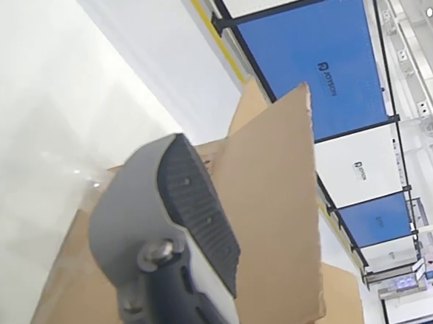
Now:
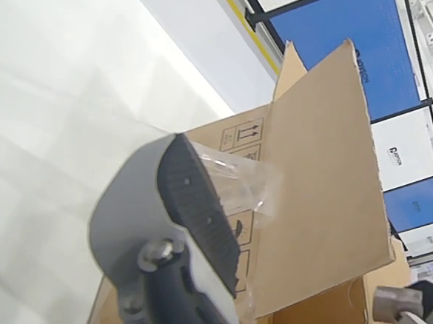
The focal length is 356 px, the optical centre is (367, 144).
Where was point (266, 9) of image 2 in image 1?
[234, 15]
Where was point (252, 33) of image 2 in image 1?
[218, 39]
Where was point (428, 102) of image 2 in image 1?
[395, 118]
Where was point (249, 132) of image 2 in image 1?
hidden
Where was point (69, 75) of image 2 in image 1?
out of view
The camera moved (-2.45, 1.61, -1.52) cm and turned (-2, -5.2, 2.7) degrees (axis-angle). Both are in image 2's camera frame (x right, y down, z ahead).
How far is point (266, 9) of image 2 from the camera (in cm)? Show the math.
In image 1: (234, 15)
Lens distortion: small
With the camera's turn undone = (234, 15) rotated by (2, 5.2, -2.7) degrees = (262, 10)
Shift in x = 262 - 266 = -4 px, too small to triangulate
Depth ≈ 255.5 cm
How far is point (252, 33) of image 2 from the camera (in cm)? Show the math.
In image 1: (218, 39)
Lens distortion: small
With the camera's turn undone = (218, 39) rotated by (2, 5.2, -2.7) degrees = (248, 35)
Shift in x = 248 - 252 = -4 px, too small to triangulate
Depth ≈ 254.6 cm
